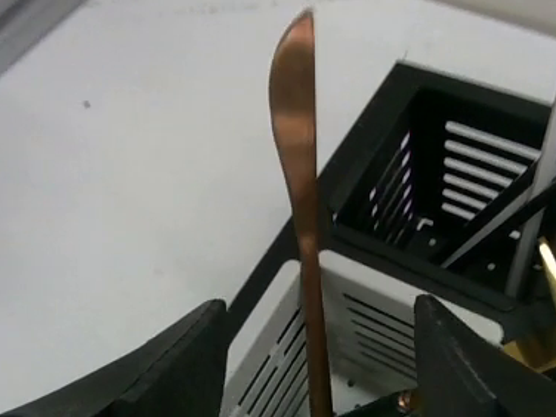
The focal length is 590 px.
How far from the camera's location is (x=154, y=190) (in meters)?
0.41

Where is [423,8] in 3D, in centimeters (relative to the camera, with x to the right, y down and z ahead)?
(11.6, -15.9, 46.0)

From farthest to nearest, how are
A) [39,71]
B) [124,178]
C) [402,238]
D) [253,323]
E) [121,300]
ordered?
[39,71] → [124,178] → [121,300] → [402,238] → [253,323]

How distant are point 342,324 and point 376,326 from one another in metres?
0.02

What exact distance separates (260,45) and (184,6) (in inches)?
3.67

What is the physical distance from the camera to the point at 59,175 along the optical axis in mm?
438

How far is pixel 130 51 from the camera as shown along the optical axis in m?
0.50

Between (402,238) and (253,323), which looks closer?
(253,323)

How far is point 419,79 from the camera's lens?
0.24 m

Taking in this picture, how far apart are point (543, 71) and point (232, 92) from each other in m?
0.23

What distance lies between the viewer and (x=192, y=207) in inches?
15.62

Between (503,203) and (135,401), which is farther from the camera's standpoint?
(503,203)

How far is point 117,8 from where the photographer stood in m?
0.54

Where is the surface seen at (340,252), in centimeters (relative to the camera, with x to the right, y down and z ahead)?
(2.2, 1.5, 20.6)

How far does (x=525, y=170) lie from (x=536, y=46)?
0.23 metres

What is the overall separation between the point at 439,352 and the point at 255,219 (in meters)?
0.28

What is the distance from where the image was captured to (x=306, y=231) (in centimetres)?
19.9

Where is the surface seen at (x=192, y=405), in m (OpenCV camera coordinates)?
(-0.017, 0.039, 0.116)

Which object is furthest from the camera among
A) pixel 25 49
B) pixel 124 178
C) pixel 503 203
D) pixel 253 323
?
pixel 25 49

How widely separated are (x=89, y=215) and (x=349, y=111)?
0.19 m

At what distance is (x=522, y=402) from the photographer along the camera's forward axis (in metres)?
0.07

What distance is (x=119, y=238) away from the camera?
39.5 cm

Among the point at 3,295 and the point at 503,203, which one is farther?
the point at 3,295
